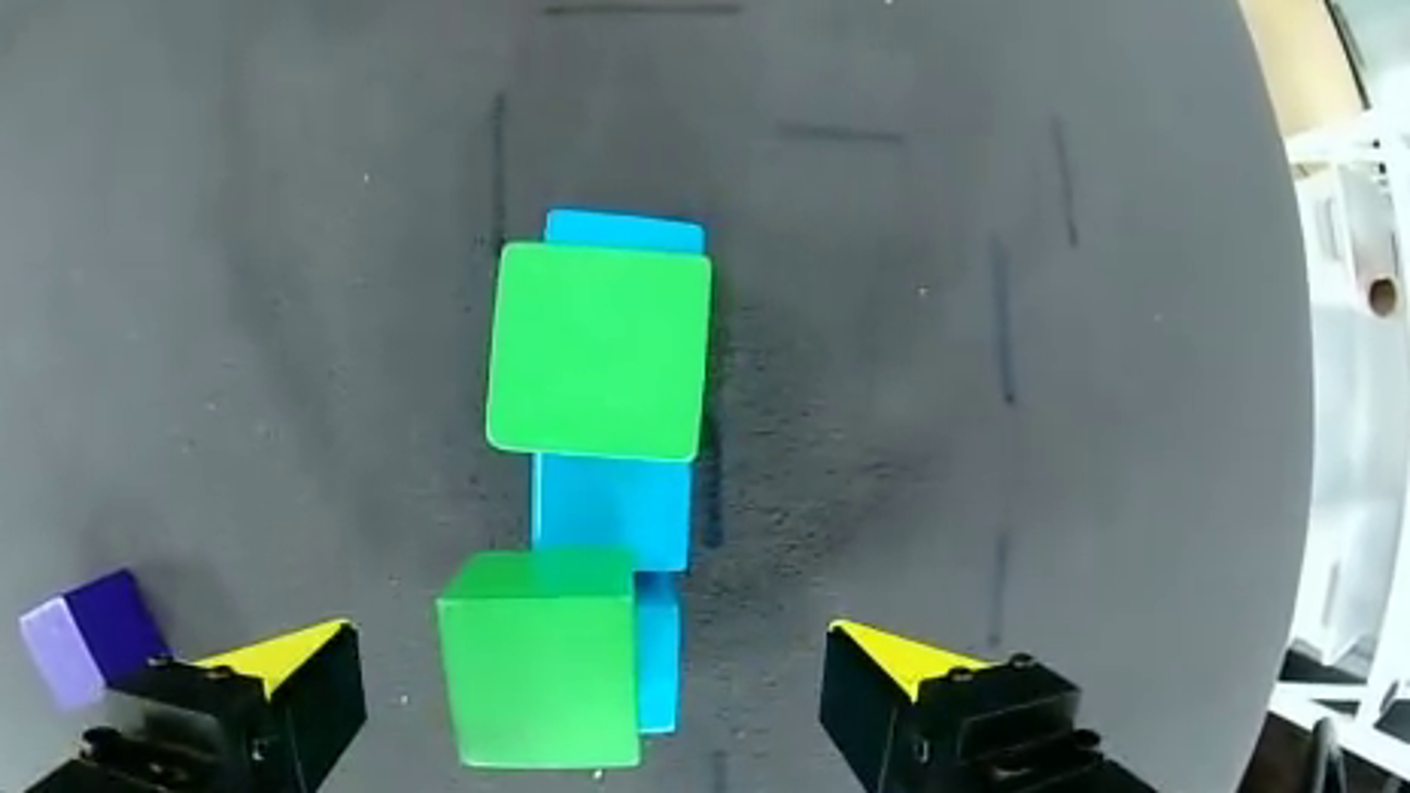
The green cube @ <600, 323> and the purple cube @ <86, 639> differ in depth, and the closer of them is the green cube.
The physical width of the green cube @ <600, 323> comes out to 2.9 cm.
